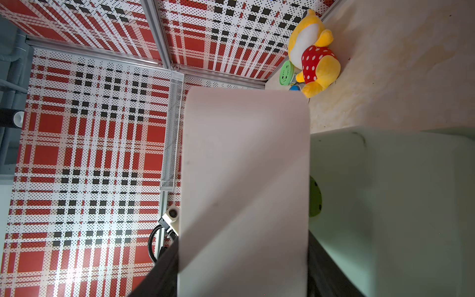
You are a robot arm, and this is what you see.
- Give an estimate of the overall length of the plush toy.
- 164 millimeters
- Tell me the distance between the camera and the plush toy.
- 371 millimeters
